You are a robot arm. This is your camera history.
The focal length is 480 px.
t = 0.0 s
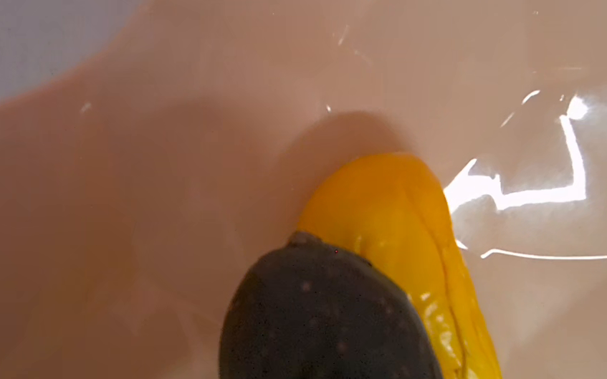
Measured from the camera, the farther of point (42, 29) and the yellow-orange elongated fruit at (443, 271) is point (42, 29).
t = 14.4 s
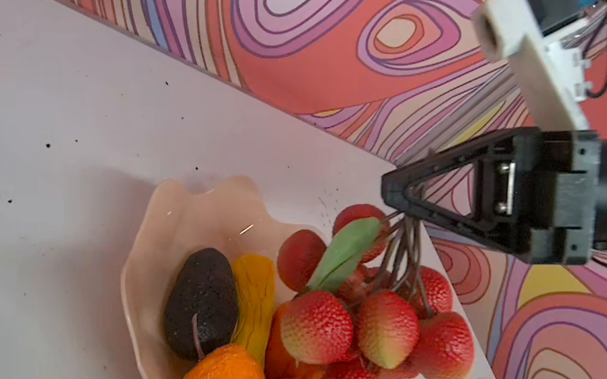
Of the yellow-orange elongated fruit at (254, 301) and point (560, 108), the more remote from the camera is the yellow-orange elongated fruit at (254, 301).
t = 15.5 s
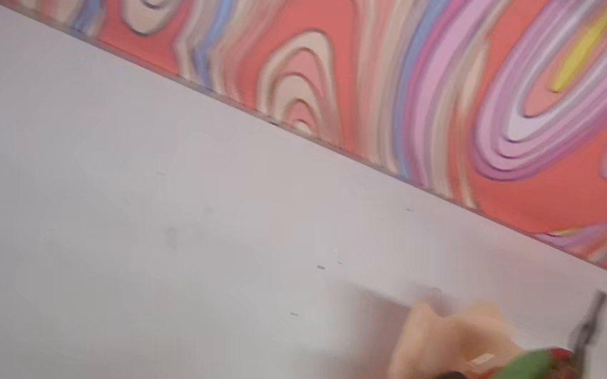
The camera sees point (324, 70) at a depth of 59.1 cm.
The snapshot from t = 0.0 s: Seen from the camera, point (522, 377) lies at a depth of 16.4 cm.
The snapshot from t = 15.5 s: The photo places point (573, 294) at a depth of 65.9 cm.
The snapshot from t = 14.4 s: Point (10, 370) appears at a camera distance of 28.5 cm.
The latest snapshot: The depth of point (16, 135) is 39.9 cm.
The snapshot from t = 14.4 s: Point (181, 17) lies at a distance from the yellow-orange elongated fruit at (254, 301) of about 37.9 cm.
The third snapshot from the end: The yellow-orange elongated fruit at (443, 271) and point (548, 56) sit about 6.9 cm from each other.
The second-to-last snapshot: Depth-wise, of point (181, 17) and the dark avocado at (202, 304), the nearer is the dark avocado at (202, 304).
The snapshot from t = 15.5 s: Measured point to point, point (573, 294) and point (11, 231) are 67.7 cm apart.
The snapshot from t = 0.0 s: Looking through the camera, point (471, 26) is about 12.9 cm away.
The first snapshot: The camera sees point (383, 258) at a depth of 11.1 cm.
